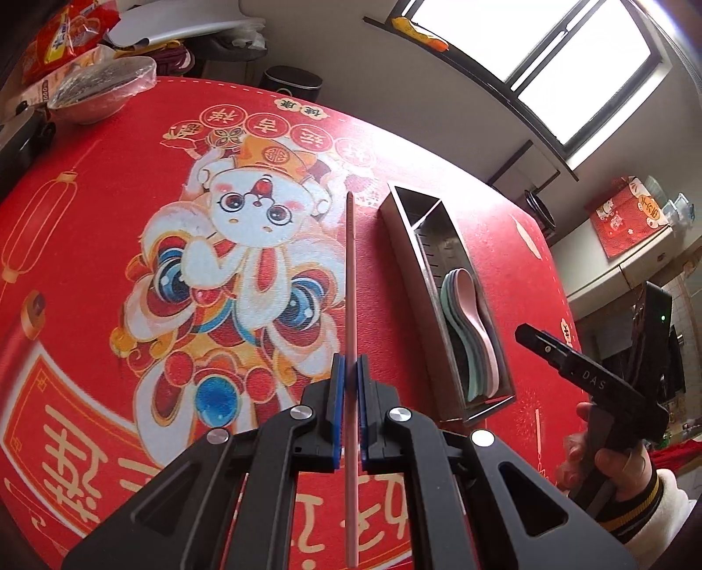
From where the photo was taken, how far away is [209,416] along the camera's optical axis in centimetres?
16.2

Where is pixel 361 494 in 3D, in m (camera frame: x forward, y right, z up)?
(0.175, 0.010, -0.165)

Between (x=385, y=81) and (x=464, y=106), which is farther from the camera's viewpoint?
(x=464, y=106)

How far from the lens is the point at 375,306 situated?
10.49 inches

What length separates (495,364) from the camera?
0.252m

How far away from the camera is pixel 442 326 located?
23.6 centimetres

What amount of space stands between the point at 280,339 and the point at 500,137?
1460mm

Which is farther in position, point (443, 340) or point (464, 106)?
point (464, 106)

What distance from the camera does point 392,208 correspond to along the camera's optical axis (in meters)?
0.311

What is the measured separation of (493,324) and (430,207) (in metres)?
0.183

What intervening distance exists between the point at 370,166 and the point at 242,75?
0.909 m

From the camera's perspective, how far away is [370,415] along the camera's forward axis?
8.1cm

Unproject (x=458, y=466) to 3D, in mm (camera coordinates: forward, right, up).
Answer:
(63, 33, -52)

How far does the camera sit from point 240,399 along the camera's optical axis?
0.177 m

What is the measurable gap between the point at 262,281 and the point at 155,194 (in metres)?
0.157

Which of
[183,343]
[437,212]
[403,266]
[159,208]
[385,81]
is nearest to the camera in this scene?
[183,343]

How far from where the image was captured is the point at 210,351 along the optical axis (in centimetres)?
18.4

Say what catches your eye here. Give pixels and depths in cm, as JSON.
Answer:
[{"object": "pink chopstick", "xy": [351, 281], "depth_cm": 14.4}]
